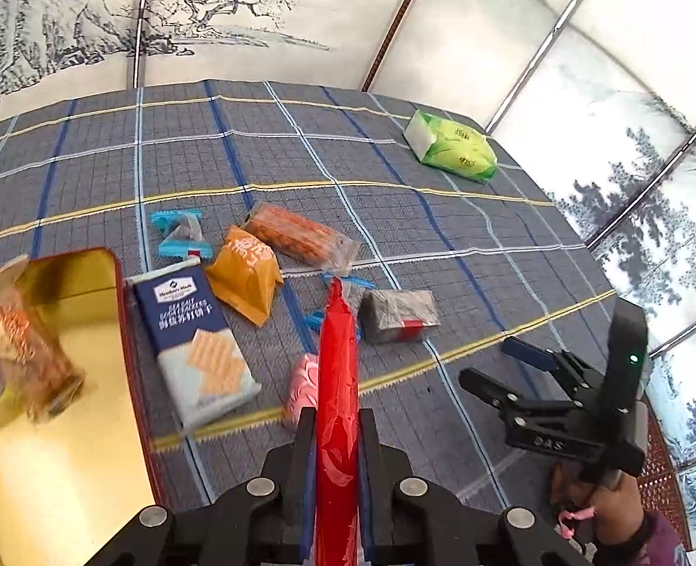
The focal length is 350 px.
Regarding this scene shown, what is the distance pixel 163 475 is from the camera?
6.48 inches

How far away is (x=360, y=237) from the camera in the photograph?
345 millimetres

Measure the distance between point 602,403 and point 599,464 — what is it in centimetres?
4.7

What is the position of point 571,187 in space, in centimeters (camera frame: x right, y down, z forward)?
(68.4, -31.8, 90.1)

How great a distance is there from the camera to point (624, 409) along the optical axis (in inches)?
6.70

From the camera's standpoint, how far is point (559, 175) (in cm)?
91.3

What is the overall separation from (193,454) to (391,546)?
0.557ft

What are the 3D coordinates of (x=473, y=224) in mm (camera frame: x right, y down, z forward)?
(166, -81, 445)

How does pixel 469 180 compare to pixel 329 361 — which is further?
pixel 469 180

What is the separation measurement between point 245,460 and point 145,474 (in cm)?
6.5

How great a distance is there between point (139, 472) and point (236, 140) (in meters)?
0.35

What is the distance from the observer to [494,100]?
2.901ft

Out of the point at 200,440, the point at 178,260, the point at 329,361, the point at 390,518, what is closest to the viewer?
the point at 390,518

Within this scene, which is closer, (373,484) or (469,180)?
(373,484)

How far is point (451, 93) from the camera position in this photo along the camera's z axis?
2.687ft

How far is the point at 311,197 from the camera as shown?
35.7cm

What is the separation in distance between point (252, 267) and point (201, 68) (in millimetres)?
538

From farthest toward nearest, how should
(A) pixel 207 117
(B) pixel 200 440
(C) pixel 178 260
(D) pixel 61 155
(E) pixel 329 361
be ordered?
(A) pixel 207 117, (D) pixel 61 155, (C) pixel 178 260, (B) pixel 200 440, (E) pixel 329 361

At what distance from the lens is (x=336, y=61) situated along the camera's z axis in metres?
0.64

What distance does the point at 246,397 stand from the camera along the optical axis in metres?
0.20

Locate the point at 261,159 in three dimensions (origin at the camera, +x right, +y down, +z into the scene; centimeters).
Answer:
(-9.5, -14.1, 37.1)

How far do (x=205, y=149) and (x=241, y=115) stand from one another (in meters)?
0.10

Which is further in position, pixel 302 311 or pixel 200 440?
pixel 302 311
